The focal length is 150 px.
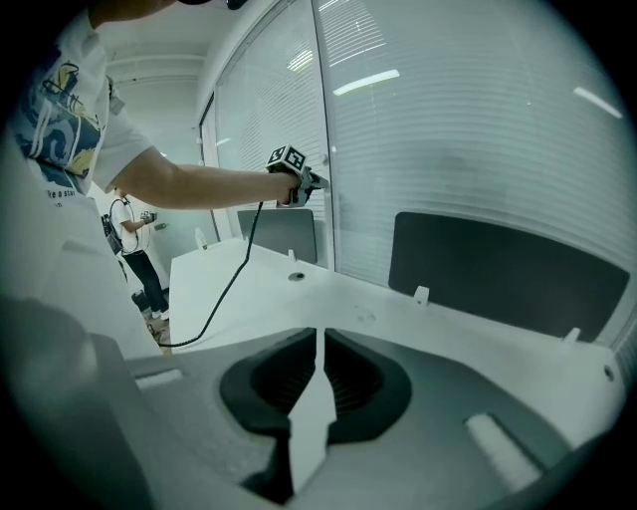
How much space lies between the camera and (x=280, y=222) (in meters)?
0.711

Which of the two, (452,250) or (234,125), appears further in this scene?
(234,125)

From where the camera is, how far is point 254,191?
0.301 meters

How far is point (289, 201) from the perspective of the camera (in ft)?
1.241

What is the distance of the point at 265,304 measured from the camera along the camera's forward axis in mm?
450

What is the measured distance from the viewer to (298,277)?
582 millimetres

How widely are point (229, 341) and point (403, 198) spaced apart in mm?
586

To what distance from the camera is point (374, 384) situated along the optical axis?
0.054 metres

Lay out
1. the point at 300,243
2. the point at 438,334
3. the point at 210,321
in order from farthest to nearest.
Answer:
the point at 300,243, the point at 210,321, the point at 438,334

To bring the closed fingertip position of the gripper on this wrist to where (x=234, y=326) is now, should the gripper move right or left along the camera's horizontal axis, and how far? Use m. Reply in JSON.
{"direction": "left", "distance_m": 0.231}

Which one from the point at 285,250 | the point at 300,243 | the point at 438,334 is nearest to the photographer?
the point at 438,334

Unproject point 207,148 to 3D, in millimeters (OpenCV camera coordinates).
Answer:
(-1382, -1289, 1384)

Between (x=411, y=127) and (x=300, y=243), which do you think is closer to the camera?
(x=411, y=127)

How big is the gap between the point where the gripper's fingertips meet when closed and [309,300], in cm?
36.2

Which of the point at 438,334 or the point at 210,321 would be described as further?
the point at 210,321

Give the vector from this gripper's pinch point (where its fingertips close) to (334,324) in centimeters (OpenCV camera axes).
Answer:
(4.6, 12.7, 25.3)

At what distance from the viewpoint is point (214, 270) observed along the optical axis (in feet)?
2.281

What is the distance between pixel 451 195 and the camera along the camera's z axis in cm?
27.9

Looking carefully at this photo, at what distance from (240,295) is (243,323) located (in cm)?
14.5

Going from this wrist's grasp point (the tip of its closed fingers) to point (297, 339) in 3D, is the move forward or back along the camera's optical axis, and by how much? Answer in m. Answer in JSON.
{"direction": "back", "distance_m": 0.022}

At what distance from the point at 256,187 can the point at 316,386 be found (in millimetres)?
412

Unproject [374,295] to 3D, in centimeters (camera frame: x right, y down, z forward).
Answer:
(17.1, 13.1, 44.1)

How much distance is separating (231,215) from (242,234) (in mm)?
306

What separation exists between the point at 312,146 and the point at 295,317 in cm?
57.7

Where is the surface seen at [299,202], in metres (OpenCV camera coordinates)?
(-0.054, -0.134, 0.385)

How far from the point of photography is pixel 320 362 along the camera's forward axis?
25.3 centimetres

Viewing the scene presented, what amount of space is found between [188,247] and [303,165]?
2.471m
